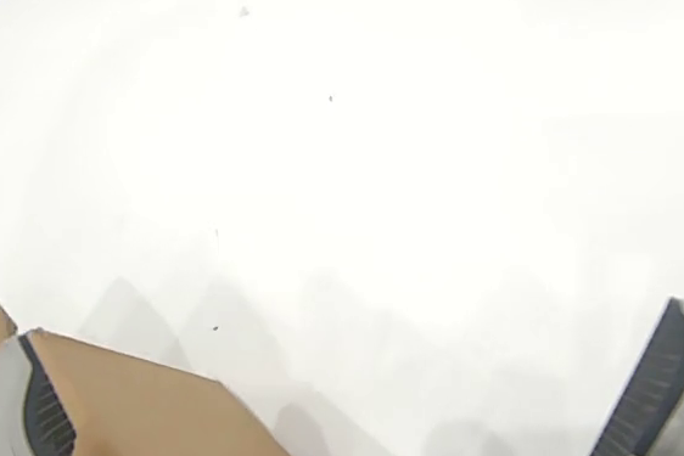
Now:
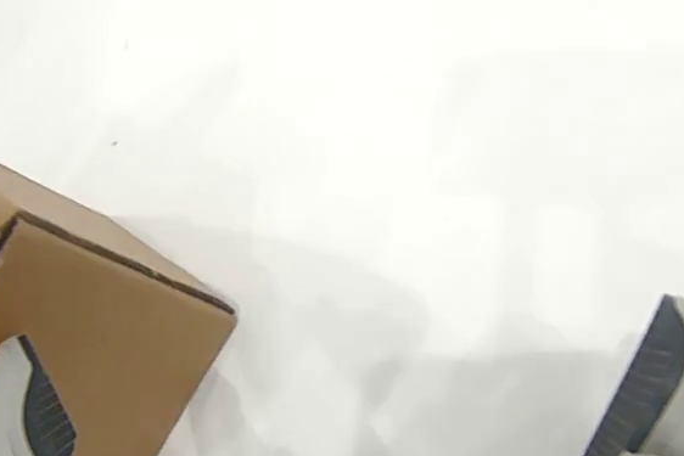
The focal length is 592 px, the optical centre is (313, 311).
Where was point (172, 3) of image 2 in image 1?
[252, 178]
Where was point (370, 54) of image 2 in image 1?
[455, 215]
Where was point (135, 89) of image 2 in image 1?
[227, 263]
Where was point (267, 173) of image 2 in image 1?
[368, 341]
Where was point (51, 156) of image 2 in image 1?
[154, 332]
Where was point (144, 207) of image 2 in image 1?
[249, 380]
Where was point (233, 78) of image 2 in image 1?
[320, 247]
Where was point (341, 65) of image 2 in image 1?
[427, 228]
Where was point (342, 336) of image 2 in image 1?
out of view
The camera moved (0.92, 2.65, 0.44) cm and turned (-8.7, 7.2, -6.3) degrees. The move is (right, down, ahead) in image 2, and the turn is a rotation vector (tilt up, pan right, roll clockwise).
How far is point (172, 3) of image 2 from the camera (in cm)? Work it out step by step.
In image 1: (252, 178)
Lens distortion: too large to triangulate
Depth ≈ 24.5 cm
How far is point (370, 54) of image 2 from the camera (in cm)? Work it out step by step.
In image 1: (455, 215)
Lens distortion: small
With the camera's turn undone = (455, 215) rotated by (8.7, -7.2, 6.3) degrees = (396, 136)
Disparity in y = 136 - 54 = 82 px
Pixels from centre = 136 - 311 = -175 px
Depth = (focal length · move down - pixels from centre · move ahead) / disparity = (592 · 2.65 - (-175) · 0.44) / 82 = (1568.8 - (-77)) / 82 = 1645.8 / 82 = 20.1 cm
